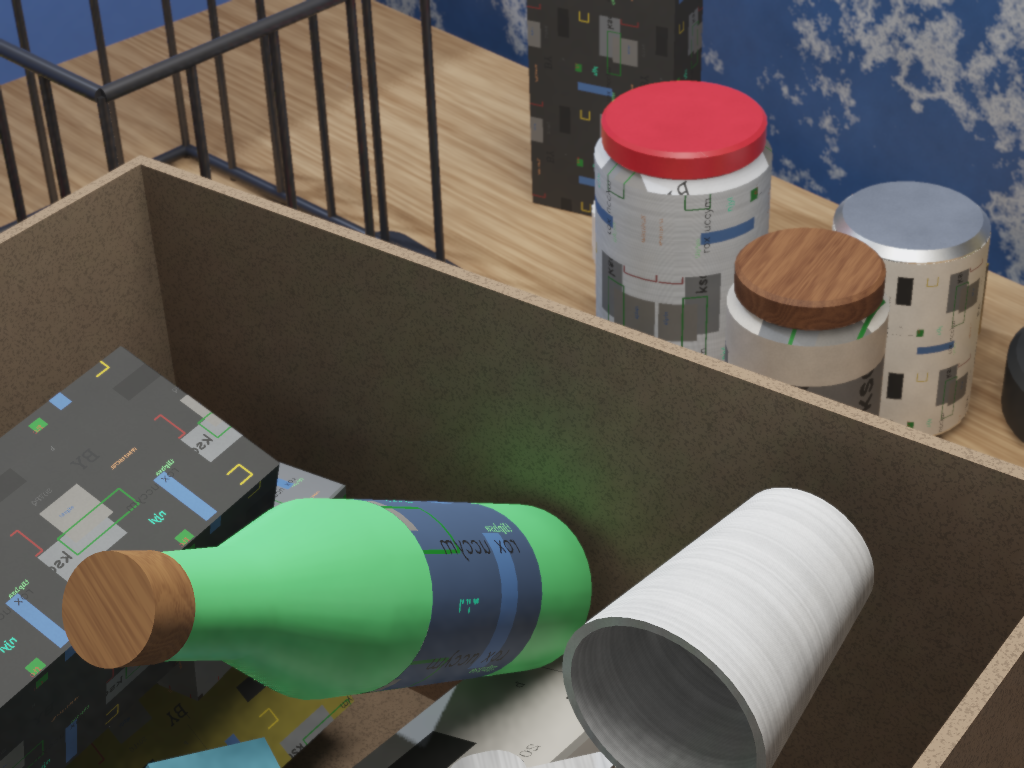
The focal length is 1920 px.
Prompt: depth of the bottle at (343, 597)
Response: Approx. 549 mm

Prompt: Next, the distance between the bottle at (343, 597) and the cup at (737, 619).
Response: Approx. 112 mm

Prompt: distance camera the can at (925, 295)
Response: Approx. 898 mm

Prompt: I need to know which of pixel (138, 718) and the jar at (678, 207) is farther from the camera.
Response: The jar at (678, 207)

